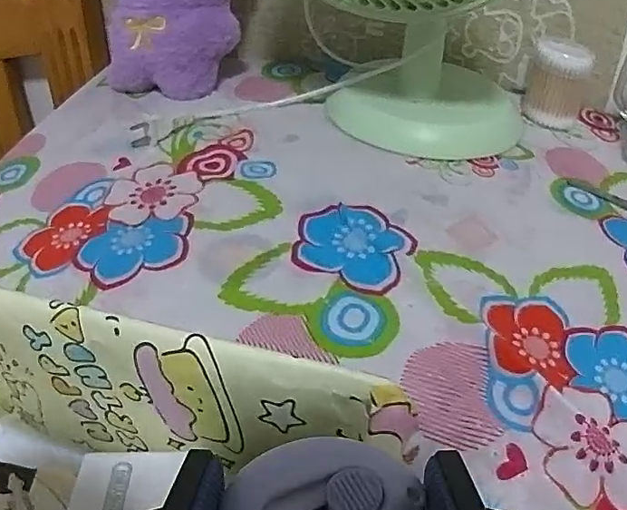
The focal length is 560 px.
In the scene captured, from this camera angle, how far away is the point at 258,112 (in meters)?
0.480

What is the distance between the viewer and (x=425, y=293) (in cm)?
30.9

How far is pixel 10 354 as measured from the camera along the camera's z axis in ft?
0.583

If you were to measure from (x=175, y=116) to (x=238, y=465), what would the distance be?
14.64 inches

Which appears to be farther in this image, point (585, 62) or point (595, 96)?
point (595, 96)

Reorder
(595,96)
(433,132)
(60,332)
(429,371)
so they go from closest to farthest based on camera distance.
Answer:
1. (60,332)
2. (429,371)
3. (433,132)
4. (595,96)

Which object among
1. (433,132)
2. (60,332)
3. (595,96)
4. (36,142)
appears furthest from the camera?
(595,96)

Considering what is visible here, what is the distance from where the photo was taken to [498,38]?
0.517m

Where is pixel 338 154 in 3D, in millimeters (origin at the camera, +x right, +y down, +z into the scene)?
(19, -77, 423)

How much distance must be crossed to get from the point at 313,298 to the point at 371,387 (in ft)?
0.531

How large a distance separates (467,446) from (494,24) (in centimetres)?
43.6

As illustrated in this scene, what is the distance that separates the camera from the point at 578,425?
9.46 inches

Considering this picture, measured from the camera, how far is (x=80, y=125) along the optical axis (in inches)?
18.59

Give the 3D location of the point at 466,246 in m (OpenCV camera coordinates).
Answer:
(0.096, -0.007, 0.343)

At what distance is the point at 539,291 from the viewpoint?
1.023 feet

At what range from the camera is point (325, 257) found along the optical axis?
1.087 feet

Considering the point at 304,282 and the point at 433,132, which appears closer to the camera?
the point at 304,282

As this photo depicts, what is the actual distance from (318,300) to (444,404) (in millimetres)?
91

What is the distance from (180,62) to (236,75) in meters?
0.077

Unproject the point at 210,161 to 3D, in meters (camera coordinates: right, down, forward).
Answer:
(-0.078, -0.072, 0.417)

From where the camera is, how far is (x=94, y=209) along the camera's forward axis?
0.372 metres

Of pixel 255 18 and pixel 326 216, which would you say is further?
pixel 255 18

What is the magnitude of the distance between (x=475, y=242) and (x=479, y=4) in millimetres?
158
